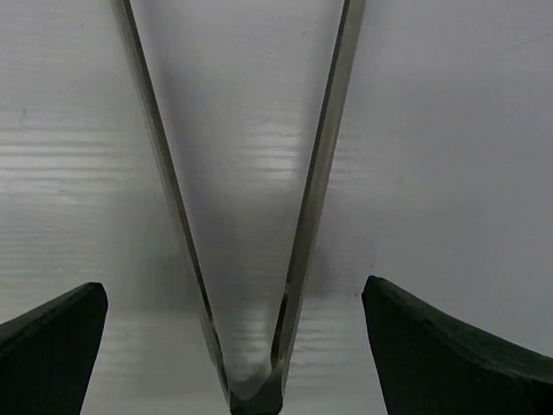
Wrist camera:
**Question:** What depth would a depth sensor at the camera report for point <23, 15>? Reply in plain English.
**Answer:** The camera depth at point <23, 15> is 0.159 meters.

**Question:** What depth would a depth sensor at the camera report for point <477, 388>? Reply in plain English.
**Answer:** The camera depth at point <477, 388> is 0.077 meters.

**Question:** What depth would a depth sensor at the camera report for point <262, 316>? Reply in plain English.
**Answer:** The camera depth at point <262, 316> is 0.185 meters.

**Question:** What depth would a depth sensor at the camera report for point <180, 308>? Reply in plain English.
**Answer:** The camera depth at point <180, 308> is 0.179 meters.

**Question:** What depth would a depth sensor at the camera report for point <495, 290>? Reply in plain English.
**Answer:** The camera depth at point <495, 290> is 0.199 meters.

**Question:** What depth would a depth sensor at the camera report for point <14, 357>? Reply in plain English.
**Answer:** The camera depth at point <14, 357> is 0.087 meters.

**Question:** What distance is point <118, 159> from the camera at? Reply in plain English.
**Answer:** The camera depth at point <118, 159> is 0.169 meters.

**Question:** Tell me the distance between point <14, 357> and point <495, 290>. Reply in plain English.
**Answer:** The estimated distance from point <495, 290> to point <14, 357> is 0.186 meters.

